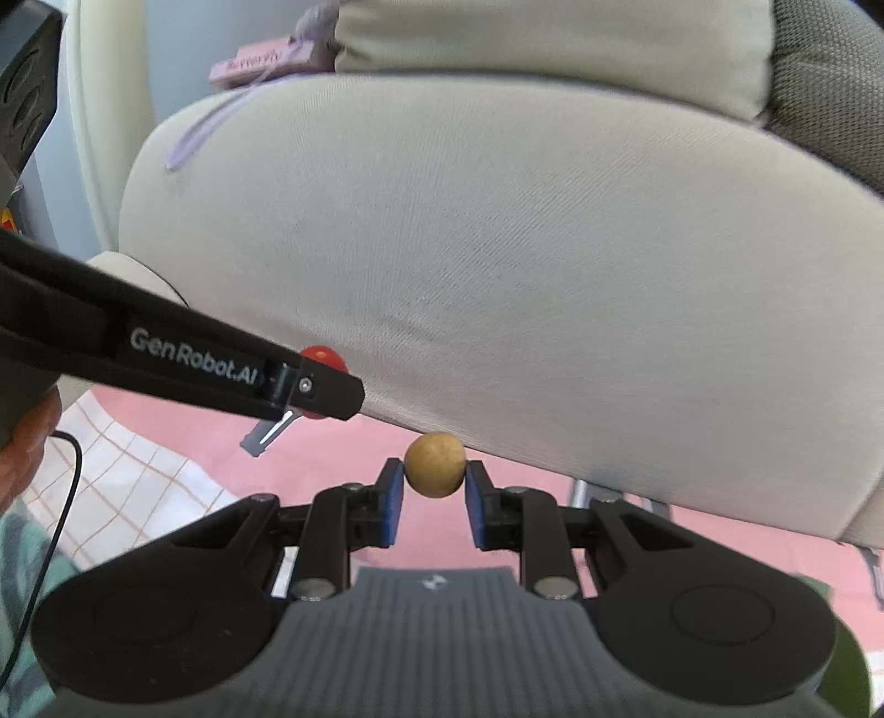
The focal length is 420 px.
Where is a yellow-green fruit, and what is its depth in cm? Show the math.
Location: (434, 457)
Endpoints: (435, 432), (435, 497)
Span in pixels = 497 − 432 = 65 px
True span ≈ 2.3 cm
Distance = focal length × true span / span in pixels = 420 × 2.3 / 65 = 14.9 cm
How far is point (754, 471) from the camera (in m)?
0.239
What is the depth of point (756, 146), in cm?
19.6
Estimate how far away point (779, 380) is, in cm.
21.5
